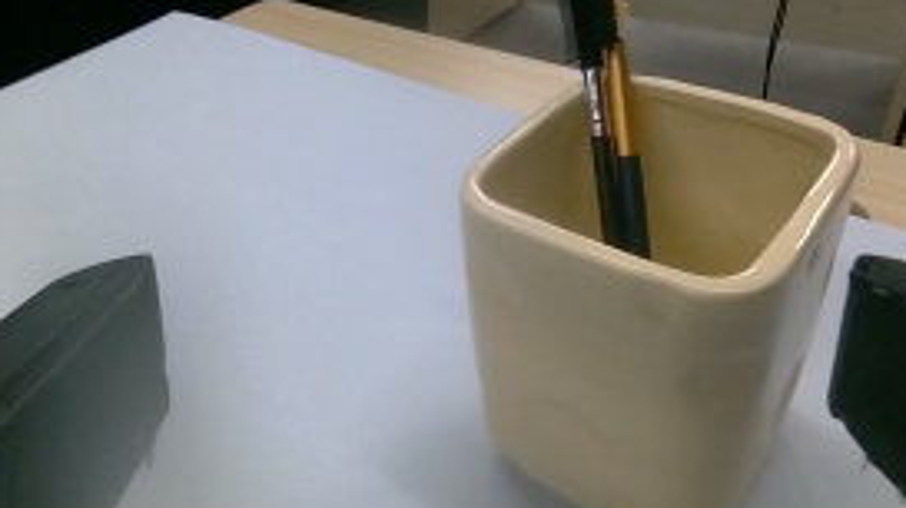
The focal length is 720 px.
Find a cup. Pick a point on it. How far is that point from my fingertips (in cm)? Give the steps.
Where the fingertips would meet: at (490, 275), depth: about 11.2 cm
Cup: at (652, 337), depth: about 15.8 cm
Ahead = object depth - fingertip depth = 15.8 - 11.2 = 4.6 cm
Right of the fingertips: about 3.9 cm
Down from the fingertips: about 1.6 cm
Total distance = sqrt(ahead^2 + right^2 + down^2) = sqrt(4.6^2 + 3.9^2 + 1.6^2) = 6.2 cm
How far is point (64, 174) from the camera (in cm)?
43.7
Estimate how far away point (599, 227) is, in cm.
24.4
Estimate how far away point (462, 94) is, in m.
0.494
